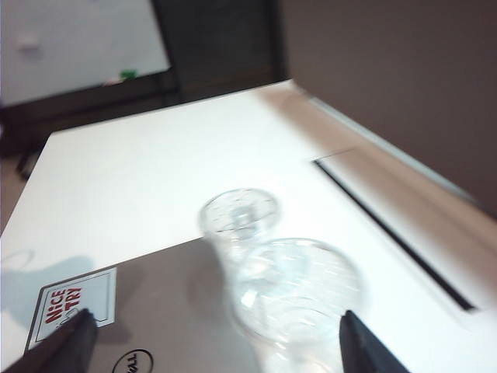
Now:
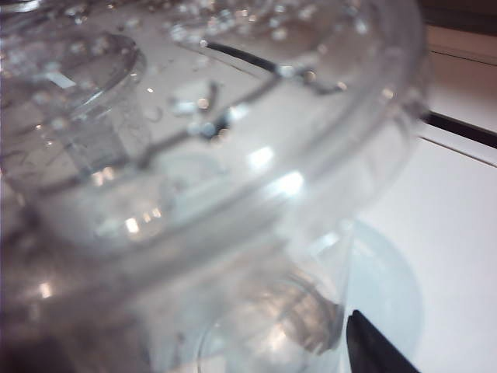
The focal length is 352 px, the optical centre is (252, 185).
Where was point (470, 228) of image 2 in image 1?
[409, 344]
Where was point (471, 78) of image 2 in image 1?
[466, 258]
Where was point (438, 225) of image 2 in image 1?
[394, 337]
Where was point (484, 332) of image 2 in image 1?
out of view
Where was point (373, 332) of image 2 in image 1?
on the gripper
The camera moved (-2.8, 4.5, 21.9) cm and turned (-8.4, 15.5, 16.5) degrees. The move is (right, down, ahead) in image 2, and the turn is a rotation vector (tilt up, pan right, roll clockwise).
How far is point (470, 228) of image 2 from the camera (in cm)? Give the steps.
Match in image 1: (409, 344)
Lens distortion: small
Corrected for the turn = (409, 344) rotated by (8.4, -15.5, -16.5) degrees = (328, 244)
Disparity in x = 328 - 470 = -142 px
Pixels from centre = 328 - 252 = 76 px
Depth = (focal length · move right - pixels from centre · move ahead) / disparity = (352 · (-2.8) - 76 · 21.9) / (-142) = (-985.6 - 1664.4) / (-142) = -2650 / (-142) = 18.7 cm
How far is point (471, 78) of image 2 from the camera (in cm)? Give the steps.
Match in image 1: (466, 258)
Lens distortion: small
Corrected for the turn = (466, 258) rotated by (8.4, -15.5, -16.5) degrees = (355, 157)
Disparity in x = 355 - 471 = -116 px
Pixels from centre = 355 - 252 = 103 px
Depth = (focal length · move right - pixels from centre · move ahead) / disparity = (352 · (-2.8) - 103 · 21.9) / (-116) = (-985.6 - 2255.7) / (-116) = -3241.3 / (-116) = 27.9 cm
